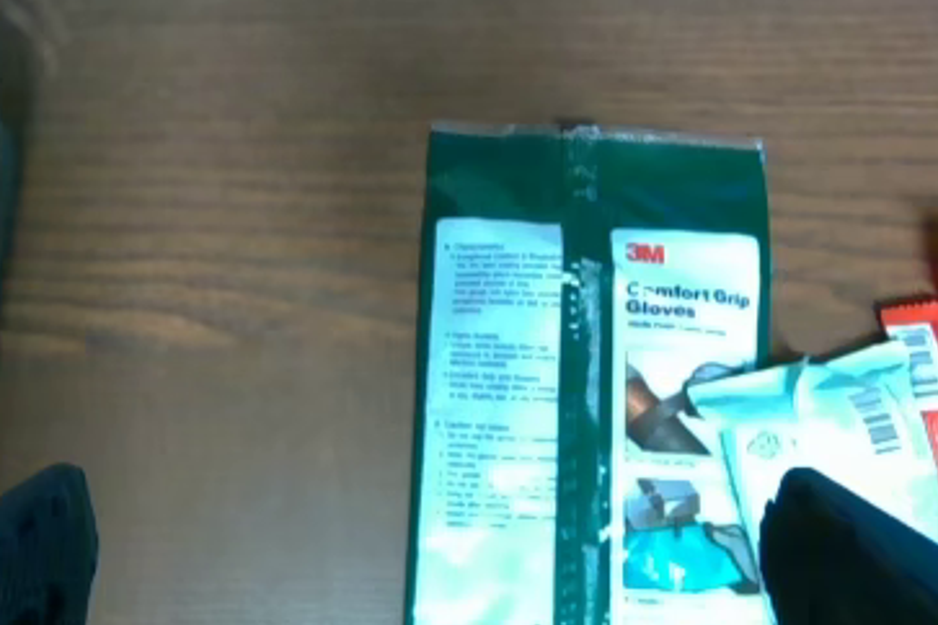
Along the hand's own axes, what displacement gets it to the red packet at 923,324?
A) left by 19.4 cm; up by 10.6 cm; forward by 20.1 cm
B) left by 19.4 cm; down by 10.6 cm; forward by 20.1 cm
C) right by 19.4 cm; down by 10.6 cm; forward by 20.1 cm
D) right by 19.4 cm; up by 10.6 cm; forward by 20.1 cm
C)

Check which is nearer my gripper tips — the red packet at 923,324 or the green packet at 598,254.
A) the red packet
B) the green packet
B)

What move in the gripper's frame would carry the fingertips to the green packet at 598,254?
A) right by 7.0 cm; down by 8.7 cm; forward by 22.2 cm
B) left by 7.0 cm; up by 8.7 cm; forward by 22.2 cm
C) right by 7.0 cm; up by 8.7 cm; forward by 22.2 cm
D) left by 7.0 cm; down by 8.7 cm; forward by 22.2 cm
A)

